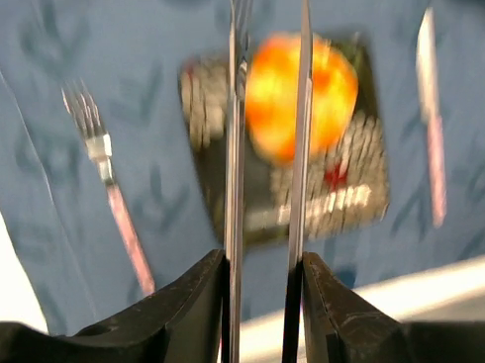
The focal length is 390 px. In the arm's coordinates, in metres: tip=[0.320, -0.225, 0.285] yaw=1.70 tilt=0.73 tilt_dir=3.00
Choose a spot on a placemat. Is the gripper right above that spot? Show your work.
Placemat: at (46, 32)
Going straight down, the gripper lands at: (217, 187)
Gap right in the picture ≈ -0.147 m
Gap up in the picture ≈ 0.144 m
Picture right, in the arm's axes = (cos(yaw), sin(yaw)) = (cos(1.70), sin(1.70)) = (-0.129, 0.992)
Picture up, in the arm's axes = (-sin(yaw), cos(yaw)) = (-0.992, -0.129)
Move = gap right * picture right + gap up * picture up = -0.147 * (-0.129, 0.992) + 0.144 * (-0.992, -0.129) = (-0.124, -0.164) m
Goal = tip + move = (0.320, -0.225) + (-0.124, -0.164) = (0.196, -0.389) m
Length of the move = sqrt((-0.124)^2 + (-0.164)^2) = 0.206 m
Lined up (within 0.02 m)? 0.206 >= 0.02, so no
